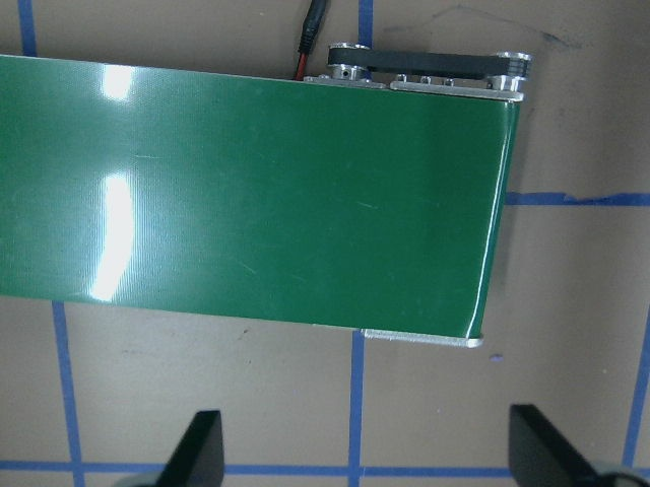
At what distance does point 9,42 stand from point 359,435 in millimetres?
411

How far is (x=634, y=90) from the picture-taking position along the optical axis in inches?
13.50

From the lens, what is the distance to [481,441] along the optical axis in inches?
16.02

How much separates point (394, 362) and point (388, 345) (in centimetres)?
1.6

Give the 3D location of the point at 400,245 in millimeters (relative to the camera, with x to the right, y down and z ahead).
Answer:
(44, 3, 297)

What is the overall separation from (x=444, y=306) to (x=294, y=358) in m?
0.146

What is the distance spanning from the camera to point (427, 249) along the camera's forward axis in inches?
11.73

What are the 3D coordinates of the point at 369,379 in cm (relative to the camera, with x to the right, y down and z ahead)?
(3.2, 11.8, 39.5)

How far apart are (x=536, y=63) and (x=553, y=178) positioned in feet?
0.280

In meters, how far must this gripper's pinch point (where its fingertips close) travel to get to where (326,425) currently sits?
0.265

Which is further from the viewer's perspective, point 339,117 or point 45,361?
point 45,361

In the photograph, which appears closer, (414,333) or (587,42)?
(414,333)

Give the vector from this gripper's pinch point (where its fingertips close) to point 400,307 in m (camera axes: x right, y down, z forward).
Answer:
(0.034, -0.016, 0.146)

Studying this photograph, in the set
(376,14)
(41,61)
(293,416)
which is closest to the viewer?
(41,61)

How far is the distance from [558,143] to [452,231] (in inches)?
5.05

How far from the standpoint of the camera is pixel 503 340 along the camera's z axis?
0.386 m

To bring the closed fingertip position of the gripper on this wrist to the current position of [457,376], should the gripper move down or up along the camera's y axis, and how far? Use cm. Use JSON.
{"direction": "down", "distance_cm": 5.5}

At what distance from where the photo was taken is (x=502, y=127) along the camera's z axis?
0.922 feet

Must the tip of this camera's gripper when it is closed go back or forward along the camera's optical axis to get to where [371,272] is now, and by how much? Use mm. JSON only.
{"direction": "forward", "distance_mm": 142}

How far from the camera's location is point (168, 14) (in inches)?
13.10

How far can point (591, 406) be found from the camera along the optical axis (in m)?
0.399

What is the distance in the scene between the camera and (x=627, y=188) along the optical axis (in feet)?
1.175

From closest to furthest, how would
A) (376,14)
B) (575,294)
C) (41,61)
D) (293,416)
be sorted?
1. (41,61)
2. (376,14)
3. (575,294)
4. (293,416)

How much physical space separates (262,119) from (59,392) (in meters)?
0.302

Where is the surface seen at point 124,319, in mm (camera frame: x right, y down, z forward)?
(-170, 65, 385)

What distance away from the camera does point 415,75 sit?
0.957ft
